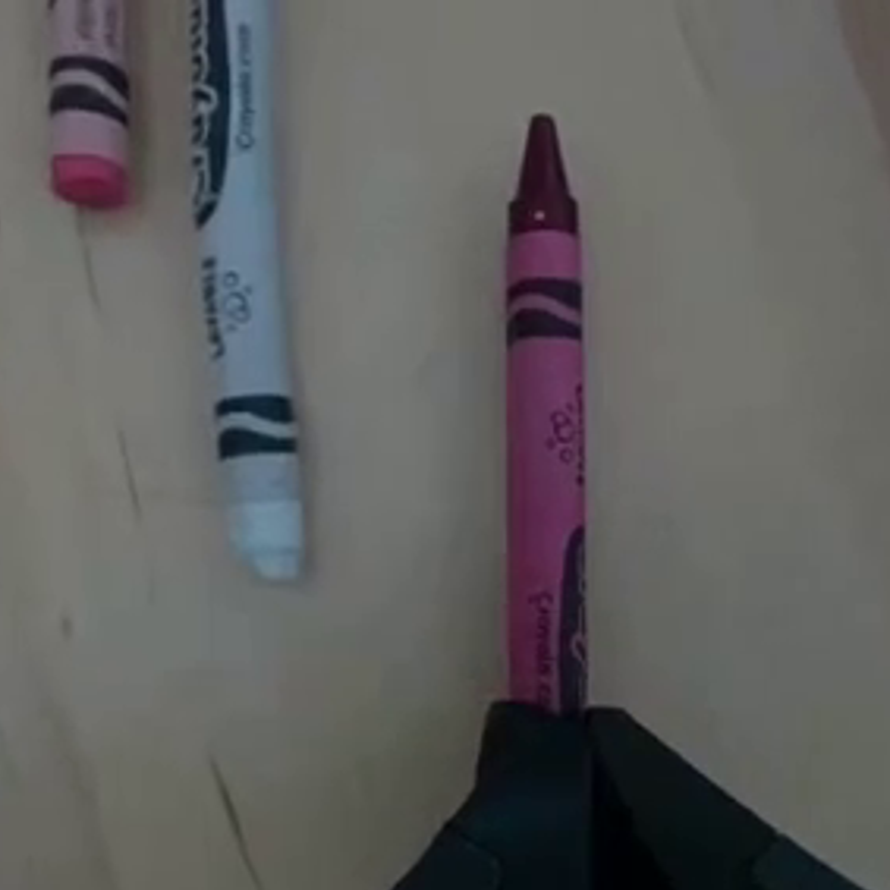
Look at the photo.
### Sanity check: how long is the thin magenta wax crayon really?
About 2.5 in.

